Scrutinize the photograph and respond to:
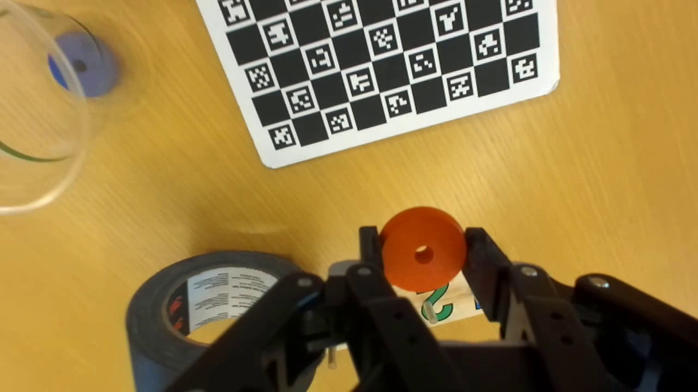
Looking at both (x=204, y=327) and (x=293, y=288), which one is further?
(x=204, y=327)

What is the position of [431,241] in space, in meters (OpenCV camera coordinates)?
(0.033, 0.018, 0.166)

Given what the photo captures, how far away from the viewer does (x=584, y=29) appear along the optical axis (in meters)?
0.259

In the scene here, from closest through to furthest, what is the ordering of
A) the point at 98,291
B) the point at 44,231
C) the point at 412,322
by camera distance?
the point at 412,322 < the point at 44,231 < the point at 98,291

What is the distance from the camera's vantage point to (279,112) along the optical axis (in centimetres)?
26.2

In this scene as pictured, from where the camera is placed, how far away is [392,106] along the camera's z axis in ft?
0.853

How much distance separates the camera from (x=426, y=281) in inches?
6.72

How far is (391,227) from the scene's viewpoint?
0.169 metres

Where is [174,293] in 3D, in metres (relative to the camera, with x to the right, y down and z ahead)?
(-0.117, 0.063, 0.265)

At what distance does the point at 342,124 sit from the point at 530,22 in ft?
0.420

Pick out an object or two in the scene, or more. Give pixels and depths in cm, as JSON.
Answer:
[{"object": "blue disc", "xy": [97, 68], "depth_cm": 24.5}]

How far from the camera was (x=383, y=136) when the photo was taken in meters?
0.269

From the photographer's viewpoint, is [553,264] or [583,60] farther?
[553,264]

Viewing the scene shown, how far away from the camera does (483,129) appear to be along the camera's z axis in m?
0.284

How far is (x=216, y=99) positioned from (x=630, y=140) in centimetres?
29.5

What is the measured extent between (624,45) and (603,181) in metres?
0.099

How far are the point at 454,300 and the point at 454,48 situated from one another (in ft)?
0.651

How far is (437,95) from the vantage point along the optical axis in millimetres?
257
